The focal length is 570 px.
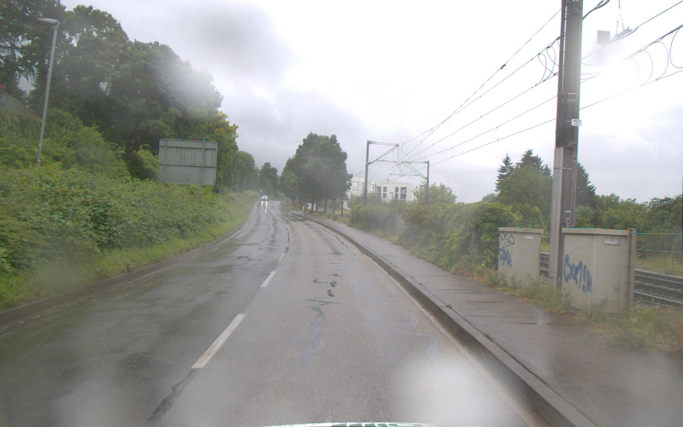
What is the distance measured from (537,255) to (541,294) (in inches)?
44.5

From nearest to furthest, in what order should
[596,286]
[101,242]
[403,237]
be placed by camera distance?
[596,286], [101,242], [403,237]

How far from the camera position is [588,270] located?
7.84 m

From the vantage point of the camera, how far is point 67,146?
32171mm

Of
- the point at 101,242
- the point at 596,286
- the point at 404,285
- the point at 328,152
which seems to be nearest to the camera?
the point at 596,286

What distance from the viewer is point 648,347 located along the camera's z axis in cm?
599

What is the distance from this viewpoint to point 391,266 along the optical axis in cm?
1496

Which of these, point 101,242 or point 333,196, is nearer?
point 101,242

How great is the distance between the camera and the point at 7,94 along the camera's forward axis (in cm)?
5969

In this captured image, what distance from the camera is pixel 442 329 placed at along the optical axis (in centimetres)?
771

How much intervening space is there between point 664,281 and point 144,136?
1664 inches

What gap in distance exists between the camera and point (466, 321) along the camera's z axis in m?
7.71

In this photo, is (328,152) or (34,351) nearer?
(34,351)

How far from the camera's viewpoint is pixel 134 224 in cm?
1485

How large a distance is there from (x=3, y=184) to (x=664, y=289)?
1214 cm

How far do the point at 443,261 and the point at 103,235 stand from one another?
8.20m

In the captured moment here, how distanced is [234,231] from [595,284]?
27651mm

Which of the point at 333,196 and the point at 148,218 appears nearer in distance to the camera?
the point at 148,218

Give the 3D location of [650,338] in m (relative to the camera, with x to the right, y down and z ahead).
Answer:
(3.25, 1.31, 6.15)

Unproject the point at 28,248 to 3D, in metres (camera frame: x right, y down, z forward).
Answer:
(-5.65, 0.64, 10.20)

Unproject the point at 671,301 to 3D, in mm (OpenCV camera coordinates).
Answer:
(3784, 1019, 6709)

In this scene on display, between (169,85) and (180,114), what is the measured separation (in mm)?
3304

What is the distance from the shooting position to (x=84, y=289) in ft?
33.6
